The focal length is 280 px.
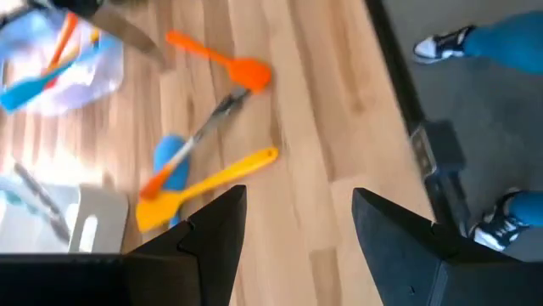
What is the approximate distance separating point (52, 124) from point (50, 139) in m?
0.029

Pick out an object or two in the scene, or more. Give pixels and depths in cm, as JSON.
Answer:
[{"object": "slim metal utensil", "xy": [212, 119], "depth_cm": 36.8}, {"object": "orange spatula", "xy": [249, 72], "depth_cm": 36.9}]

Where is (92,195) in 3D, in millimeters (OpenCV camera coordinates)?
(-225, 49, 338)

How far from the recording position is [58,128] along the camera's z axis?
1.584 ft

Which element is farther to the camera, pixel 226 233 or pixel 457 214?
pixel 457 214

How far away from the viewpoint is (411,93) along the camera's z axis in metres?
0.304

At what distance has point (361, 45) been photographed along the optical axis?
1.099 ft

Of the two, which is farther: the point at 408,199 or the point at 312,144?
the point at 312,144

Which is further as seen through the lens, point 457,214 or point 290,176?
point 290,176

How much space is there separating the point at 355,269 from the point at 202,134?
0.245 metres

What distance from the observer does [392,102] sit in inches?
12.17

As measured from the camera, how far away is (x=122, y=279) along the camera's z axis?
0.036m

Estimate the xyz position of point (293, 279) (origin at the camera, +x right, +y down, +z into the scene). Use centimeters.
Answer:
(2.2, 13.7, 30.3)

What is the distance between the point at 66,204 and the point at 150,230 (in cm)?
13.2

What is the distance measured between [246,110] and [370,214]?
0.978ft

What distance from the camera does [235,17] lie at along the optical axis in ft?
1.340

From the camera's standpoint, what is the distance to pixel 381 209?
0.084m

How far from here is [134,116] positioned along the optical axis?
0.431 metres
